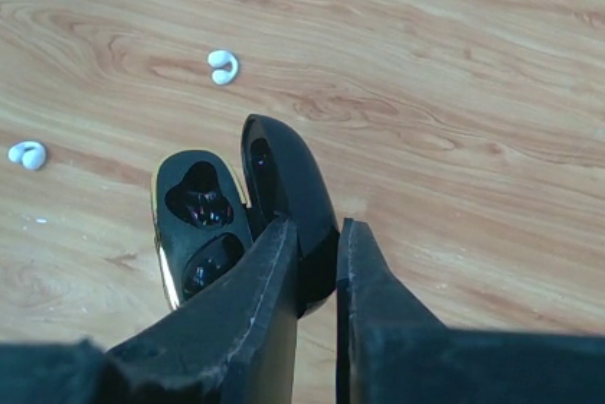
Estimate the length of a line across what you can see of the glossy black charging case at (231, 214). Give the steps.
Actual span ~ 4.5 cm
Endpoints: (153, 214), (333, 214)
Span in the image = 333 - 153 = 180 px
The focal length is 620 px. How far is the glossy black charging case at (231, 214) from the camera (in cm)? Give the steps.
Distance from the camera = focal length * actual span / span in the image = 620 * 4.5 / 180 = 15.5 cm
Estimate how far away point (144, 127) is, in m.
0.496
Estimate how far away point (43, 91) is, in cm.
51.0
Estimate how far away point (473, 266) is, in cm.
45.1
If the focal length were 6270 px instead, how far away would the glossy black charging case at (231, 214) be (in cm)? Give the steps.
Distance from the camera = focal length * actual span / span in the image = 6270 * 4.5 / 180 = 156.8 cm
